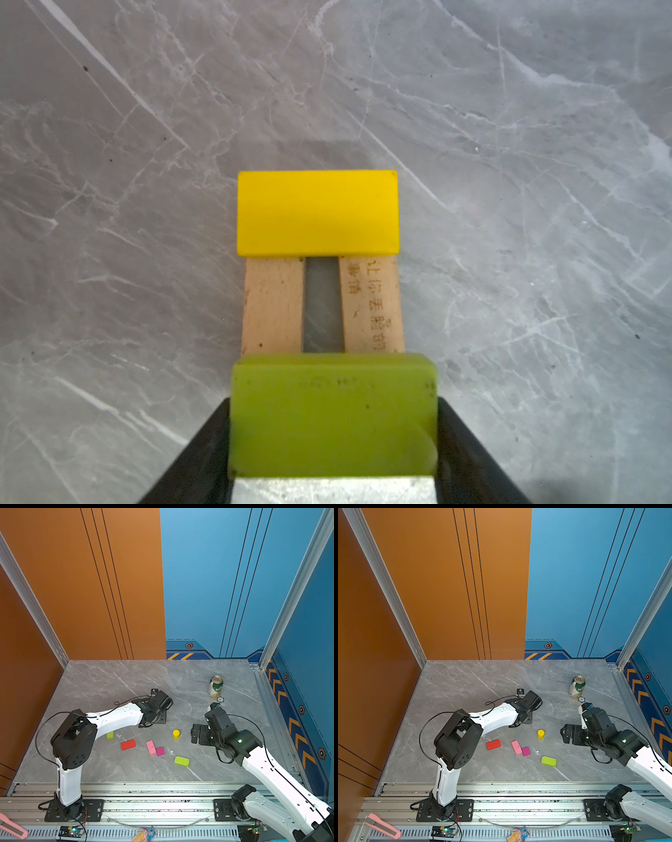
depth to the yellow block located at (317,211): 4 inches
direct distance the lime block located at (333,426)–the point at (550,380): 4 inches
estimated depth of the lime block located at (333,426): 3 inches
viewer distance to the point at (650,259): 6 inches
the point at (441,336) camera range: 5 inches
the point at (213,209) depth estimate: 5 inches
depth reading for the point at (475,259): 5 inches
